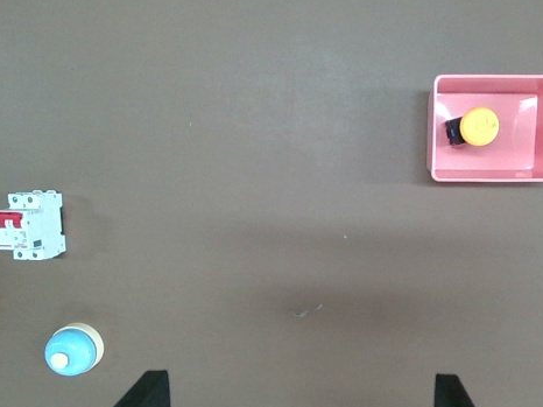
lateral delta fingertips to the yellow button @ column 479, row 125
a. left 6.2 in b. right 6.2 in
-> b.
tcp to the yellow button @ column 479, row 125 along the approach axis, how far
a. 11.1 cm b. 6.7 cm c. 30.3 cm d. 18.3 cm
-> c.
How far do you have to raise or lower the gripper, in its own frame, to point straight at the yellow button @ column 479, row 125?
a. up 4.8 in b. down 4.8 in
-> a.
